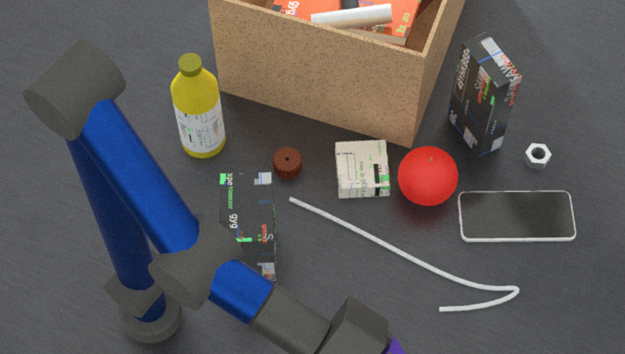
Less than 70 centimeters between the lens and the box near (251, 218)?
No.
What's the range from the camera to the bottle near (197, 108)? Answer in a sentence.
It's 137 centimeters away.
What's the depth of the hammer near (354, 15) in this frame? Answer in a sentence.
It's about 140 centimeters away.
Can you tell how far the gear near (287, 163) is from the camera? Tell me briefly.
Depth: 145 centimeters.
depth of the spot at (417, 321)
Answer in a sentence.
I'd estimate 135 centimeters.
